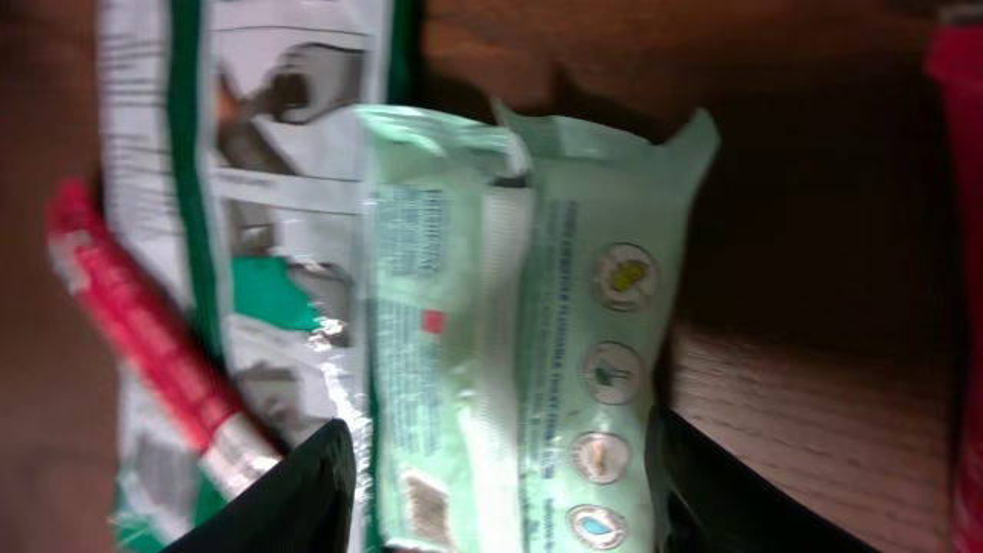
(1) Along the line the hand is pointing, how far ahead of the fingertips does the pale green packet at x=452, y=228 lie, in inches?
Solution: 1.2 inches.
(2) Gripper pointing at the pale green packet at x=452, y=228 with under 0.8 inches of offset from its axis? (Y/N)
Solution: N.
